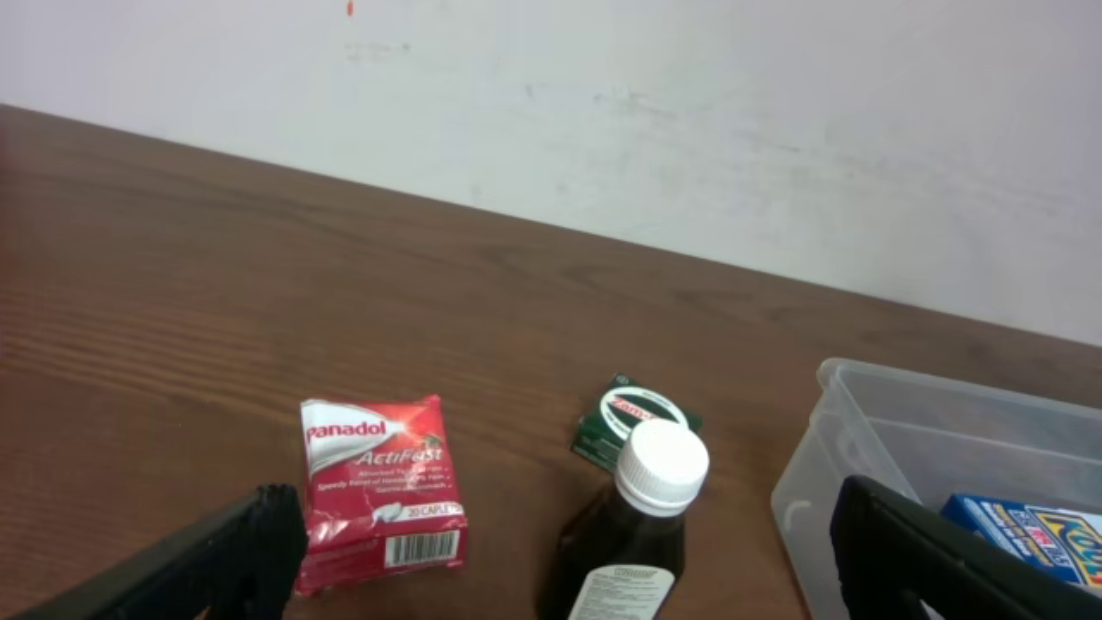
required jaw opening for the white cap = 2.9 cm
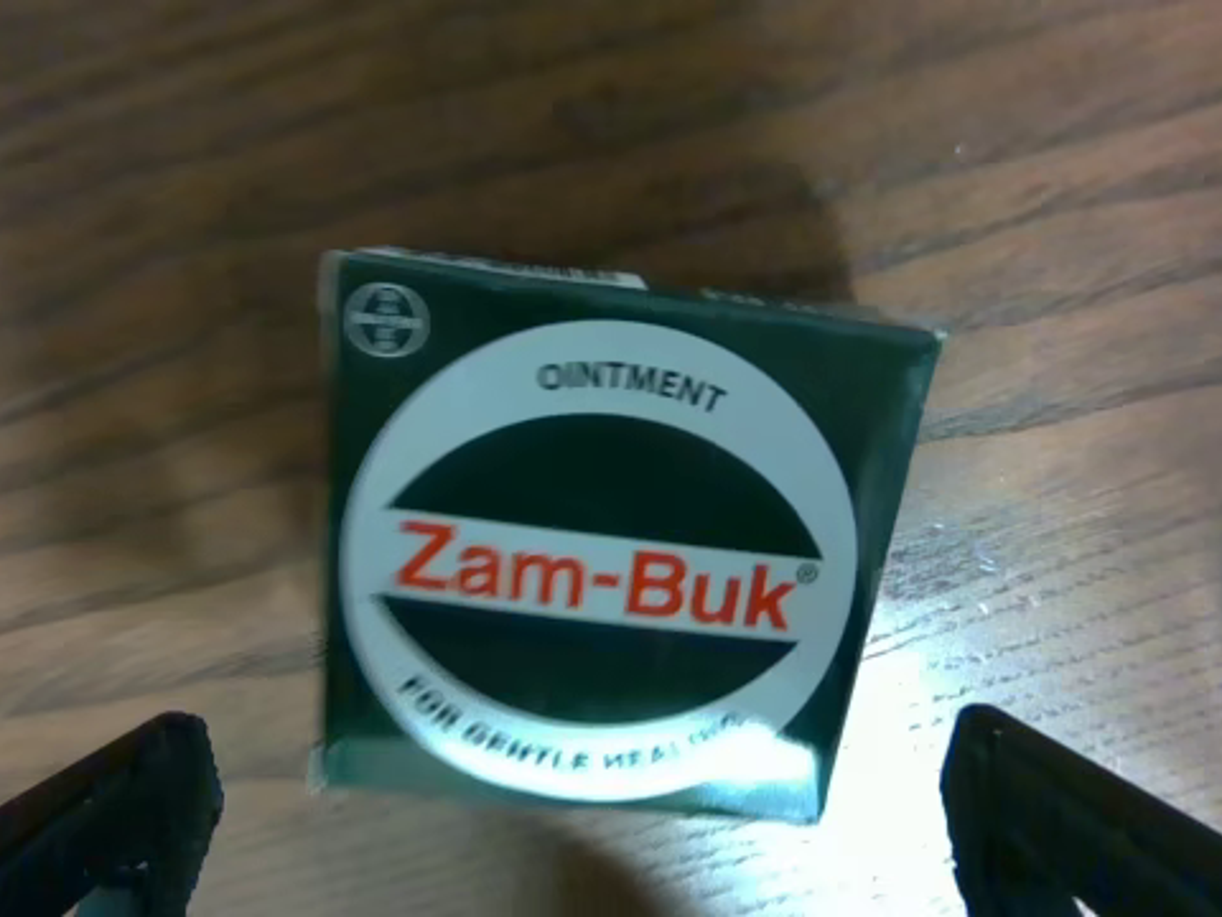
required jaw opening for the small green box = 6.0 cm
